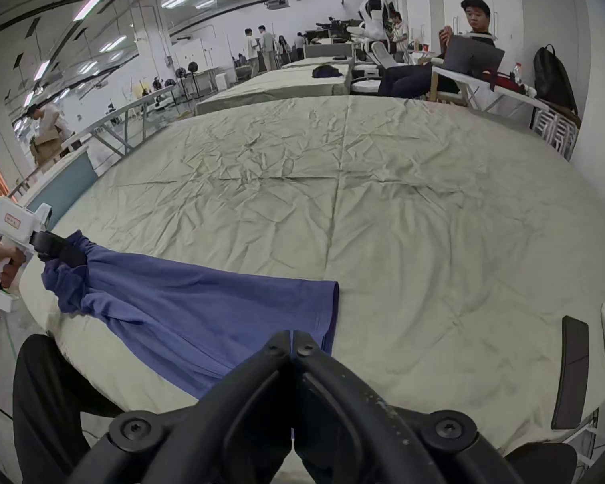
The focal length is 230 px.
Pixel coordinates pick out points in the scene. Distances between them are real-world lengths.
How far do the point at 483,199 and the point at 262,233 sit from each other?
0.411 metres

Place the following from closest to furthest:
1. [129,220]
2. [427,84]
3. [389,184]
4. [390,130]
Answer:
[389,184], [129,220], [390,130], [427,84]

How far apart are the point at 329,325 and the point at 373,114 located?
2.343ft

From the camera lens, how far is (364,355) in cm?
21.1

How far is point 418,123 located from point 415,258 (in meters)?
0.554

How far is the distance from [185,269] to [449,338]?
0.354 metres

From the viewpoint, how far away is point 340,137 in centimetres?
55.5

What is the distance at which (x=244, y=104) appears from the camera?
4.505 feet

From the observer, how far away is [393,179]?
402mm

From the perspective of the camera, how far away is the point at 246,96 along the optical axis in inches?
52.25

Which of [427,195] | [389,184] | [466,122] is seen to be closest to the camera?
[427,195]

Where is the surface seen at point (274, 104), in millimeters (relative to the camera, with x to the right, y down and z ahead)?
(-120, -612, 888)

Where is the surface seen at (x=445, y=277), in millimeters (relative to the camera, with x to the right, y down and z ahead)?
(183, 47, 253)

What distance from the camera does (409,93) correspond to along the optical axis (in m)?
1.169

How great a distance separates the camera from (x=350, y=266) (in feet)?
0.943

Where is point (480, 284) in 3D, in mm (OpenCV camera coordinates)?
(235, 57, 236)

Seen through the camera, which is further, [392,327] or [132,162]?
[132,162]

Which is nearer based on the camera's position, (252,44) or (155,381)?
(155,381)

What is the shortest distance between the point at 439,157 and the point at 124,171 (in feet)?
3.378

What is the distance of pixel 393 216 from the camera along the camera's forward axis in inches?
13.27

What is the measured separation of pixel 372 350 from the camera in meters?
0.212

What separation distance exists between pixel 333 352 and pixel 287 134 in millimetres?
583

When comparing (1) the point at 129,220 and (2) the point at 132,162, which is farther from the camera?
(2) the point at 132,162
